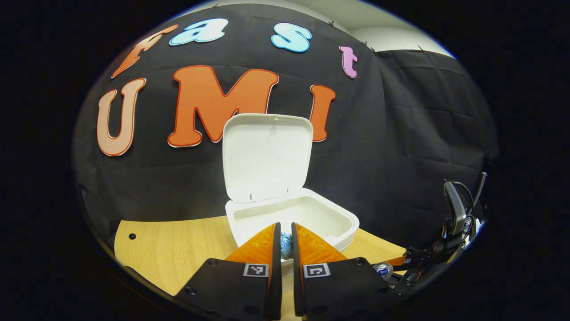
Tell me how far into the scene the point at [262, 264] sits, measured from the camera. Along the camera's viewing axis, the point at [262, 264] is 2.7 inches out.
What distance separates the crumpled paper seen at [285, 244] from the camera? From the viewpoint of this photo, the crumpled paper seen at [285, 244] is 4.4 inches away.
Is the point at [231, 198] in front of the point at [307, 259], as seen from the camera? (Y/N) N
